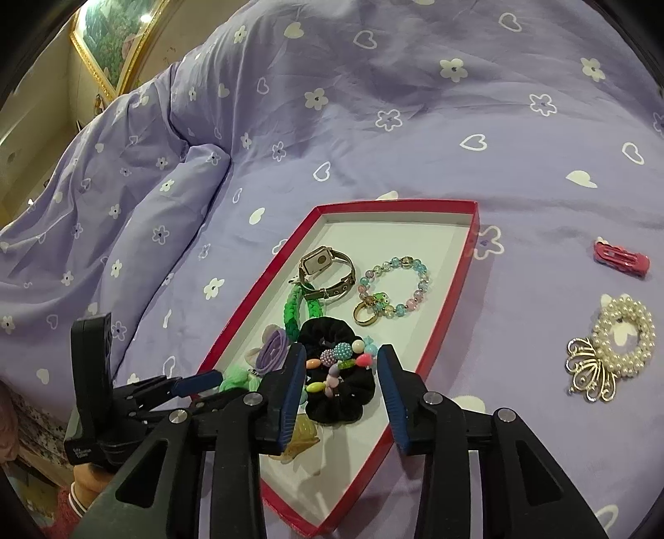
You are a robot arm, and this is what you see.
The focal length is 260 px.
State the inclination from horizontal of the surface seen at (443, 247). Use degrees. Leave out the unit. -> 2
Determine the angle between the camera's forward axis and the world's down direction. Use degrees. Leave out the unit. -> 51
